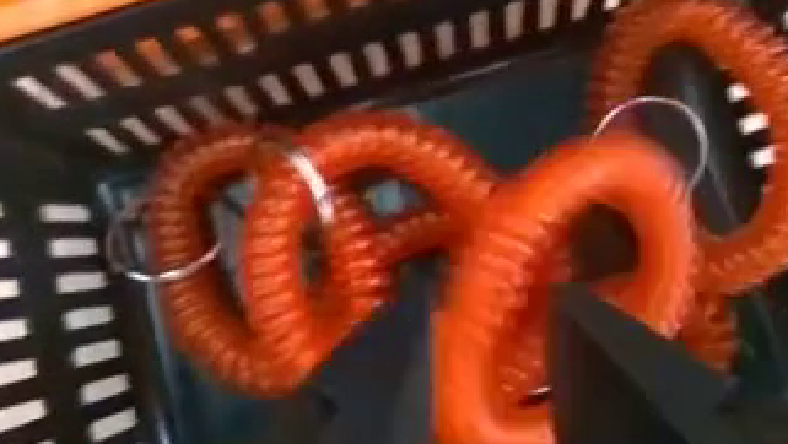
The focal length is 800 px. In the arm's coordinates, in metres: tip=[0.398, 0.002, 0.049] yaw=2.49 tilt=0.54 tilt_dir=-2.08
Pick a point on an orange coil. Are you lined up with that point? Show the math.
Orange coil: pixel (489, 376)
Spot straight below the gripper: (493, 314)
Offset right in the picture ≈ -0.001 m
Offset up in the picture ≈ -0.011 m
Picture right, in the arm's axes = (cos(yaw), sin(yaw)) = (cos(2.49), sin(2.49)) = (-0.795, 0.606)
Picture up, in the arm's axes = (-sin(yaw), cos(yaw)) = (-0.606, -0.795)
Move = offset right * picture right + offset up * picture up = -0.001 * (-0.795, 0.606) + (-0.011) * (-0.606, -0.795) = (0.007, 0.008) m
Goal = tip + move = (0.398, 0.002) + (0.007, 0.008) = (0.405, 0.010) m
Length of the move = sqrt(0.007^2 + 0.008^2) = 0.011 m
Lined up (within 0.02 m)? 0.011 < 0.02, so yes
